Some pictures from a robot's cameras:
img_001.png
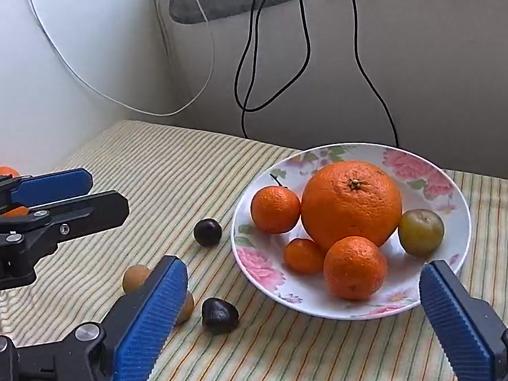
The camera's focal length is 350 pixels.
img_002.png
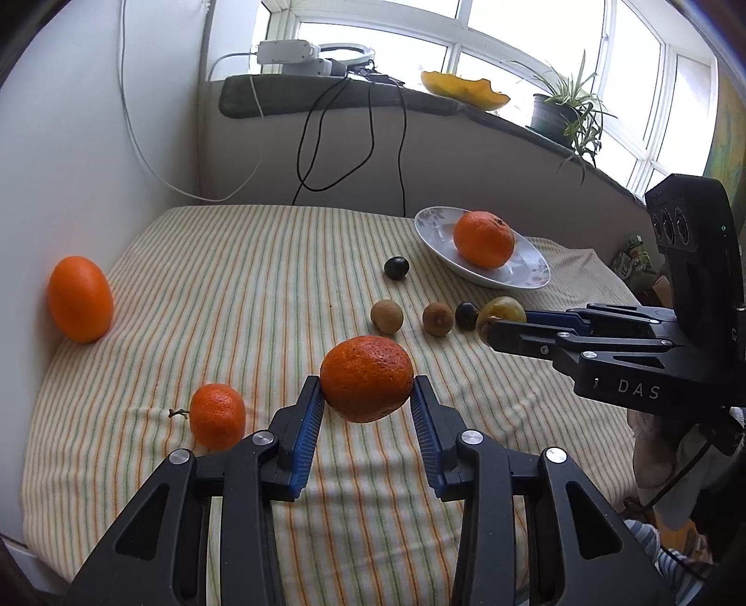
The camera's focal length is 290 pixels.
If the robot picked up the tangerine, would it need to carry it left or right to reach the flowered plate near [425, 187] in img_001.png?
Right.
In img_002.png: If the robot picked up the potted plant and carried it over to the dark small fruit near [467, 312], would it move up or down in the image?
Down.
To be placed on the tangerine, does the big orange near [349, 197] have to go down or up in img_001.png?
Down.
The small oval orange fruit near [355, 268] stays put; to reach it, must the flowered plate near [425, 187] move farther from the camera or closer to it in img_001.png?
Closer.
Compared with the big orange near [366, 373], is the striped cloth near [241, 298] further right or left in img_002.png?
Left.
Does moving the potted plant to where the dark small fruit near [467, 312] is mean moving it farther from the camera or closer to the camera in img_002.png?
Closer.
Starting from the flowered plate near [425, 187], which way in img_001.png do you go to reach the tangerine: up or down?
Down.
